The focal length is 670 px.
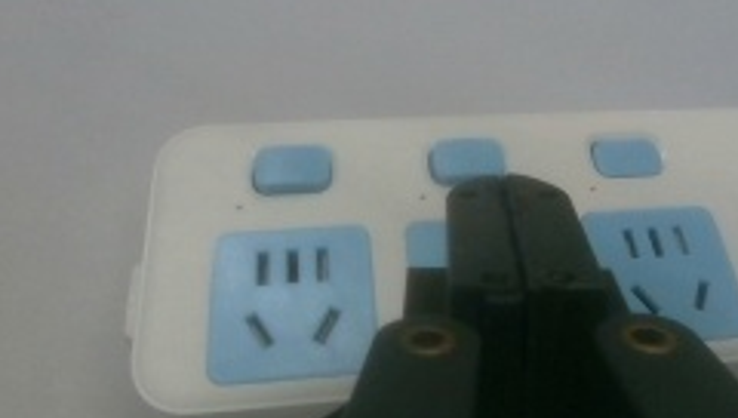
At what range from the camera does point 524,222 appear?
94 millimetres

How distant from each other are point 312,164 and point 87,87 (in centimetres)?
9.1

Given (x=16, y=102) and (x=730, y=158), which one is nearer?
(x=730, y=158)

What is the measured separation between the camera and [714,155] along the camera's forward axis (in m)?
0.17

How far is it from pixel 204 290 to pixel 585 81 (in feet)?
0.47

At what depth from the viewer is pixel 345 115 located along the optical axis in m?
0.21

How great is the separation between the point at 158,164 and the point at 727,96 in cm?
18.2

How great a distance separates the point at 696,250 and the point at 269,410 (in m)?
0.10

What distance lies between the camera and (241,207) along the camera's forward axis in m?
0.15

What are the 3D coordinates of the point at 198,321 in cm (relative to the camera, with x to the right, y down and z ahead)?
(-3.4, 2.3, 14.2)

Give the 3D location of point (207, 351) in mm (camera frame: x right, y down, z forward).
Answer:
(-32, 28, 138)

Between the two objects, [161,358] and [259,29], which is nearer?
[161,358]

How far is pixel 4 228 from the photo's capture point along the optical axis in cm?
18.5

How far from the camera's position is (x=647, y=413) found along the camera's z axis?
0.06 meters

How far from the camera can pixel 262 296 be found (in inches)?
5.67

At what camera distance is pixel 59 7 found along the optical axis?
226 millimetres

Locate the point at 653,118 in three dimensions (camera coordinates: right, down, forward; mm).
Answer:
(77, -24, 172)

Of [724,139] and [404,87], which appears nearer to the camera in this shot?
[724,139]

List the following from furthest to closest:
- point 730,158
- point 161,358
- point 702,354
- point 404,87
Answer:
point 404,87 > point 730,158 > point 161,358 > point 702,354

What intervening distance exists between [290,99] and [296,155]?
5.4 cm

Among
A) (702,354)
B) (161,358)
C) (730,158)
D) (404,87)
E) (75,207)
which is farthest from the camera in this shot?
(404,87)

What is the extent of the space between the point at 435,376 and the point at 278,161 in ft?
0.33

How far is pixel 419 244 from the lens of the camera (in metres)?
0.15
